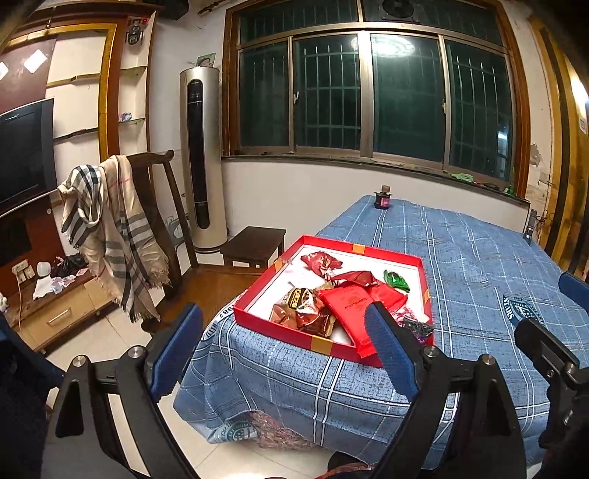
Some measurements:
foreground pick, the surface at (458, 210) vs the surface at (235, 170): The surface at (458, 210)
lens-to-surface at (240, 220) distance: 2.3 metres
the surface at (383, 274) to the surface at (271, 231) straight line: 1.0 metres
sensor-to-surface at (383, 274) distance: 0.4 metres
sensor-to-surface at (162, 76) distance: 1.4 metres
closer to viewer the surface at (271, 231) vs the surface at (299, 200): The surface at (271, 231)
